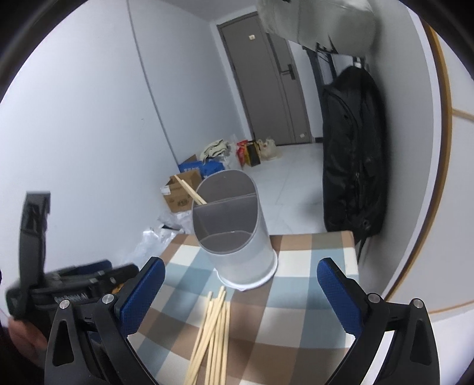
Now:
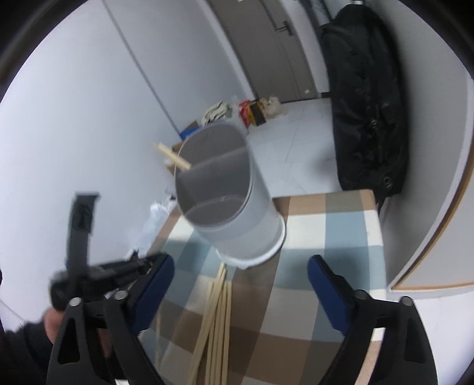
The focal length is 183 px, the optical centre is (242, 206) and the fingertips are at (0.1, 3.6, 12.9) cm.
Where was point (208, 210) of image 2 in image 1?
[219, 240]
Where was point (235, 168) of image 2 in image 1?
[244, 209]
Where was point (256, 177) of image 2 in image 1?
[261, 217]
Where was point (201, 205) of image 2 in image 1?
[213, 235]
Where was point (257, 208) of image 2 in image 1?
[259, 241]
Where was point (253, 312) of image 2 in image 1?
[249, 326]
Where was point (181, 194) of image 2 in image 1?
[196, 225]
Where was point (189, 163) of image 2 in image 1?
[204, 199]
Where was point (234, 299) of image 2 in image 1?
[232, 316]
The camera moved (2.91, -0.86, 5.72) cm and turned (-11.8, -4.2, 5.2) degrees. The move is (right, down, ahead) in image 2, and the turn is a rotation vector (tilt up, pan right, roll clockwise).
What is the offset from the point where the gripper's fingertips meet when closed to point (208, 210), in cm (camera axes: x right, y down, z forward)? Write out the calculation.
Same point in image 1: (219, 240)
Lens distortion: small
Without the rotation = (219, 240) rotated by (11.8, 4.2, -5.2) degrees = (234, 203)
Shift in x = 234 − 208 = 26 px
Pixels from centre = 234 − 242 = -8 px
Depth = (focal length × move right − pixels from centre × move ahead) ÷ shift = (183 × 2.91 − (-8) × 5.72) ÷ 26 = (532.53 − (-45.76)) ÷ 26 = 578.29 ÷ 26 = 22.2 cm
Right of the camera = (x − centre x) × depth ÷ focal length = (208 − 242) × 22.2 ÷ 183 = -4.1 cm
Down from the camera = (y − centre y) × depth ÷ focal length = (210 − 206) × 22.2 ÷ 183 = 0.5 cm
Offset = (right, down, depth) − fingertips = (-4.1, 0.5, 22.2) − (0.1, 3.6, 12.9) = (-4.2, -3.1, 9.3) cm
Would the fingertips close on that exact spot? no
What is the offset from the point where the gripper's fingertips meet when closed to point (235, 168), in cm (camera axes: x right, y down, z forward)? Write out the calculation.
Same point in image 1: (244, 209)
Lens distortion: small
Without the rotation = (244, 209) rotated by (11.8, 4.2, -5.2) degrees = (256, 170)
Shift in x = 256 − 235 = 21 px
Pixels from centre = 256 − 242 = 14 px
Depth = (focal length × move right − pixels from centre × move ahead) ÷ shift = (183 × 2.91 − 14 × 5.72) ÷ 21 = (532.53 − 80.08) ÷ 21 = 452.45 ÷ 21 = 21.5 cm
Right of the camera = (x − centre x) × depth ÷ focal length = (235 − 242) × 21.5 ÷ 183 = -0.8 cm
Down from the camera = (y − centre y) × depth ÷ focal length = (168 − 206) × 21.5 ÷ 183 = -4.5 cm
Offset = (right, down, depth) − fingertips = (-0.8, -4.5, 21.5) − (0.1, 3.6, 12.9) = (-0.9, -8.1, 8.6) cm
Would the fingertips close on that exact spot? no
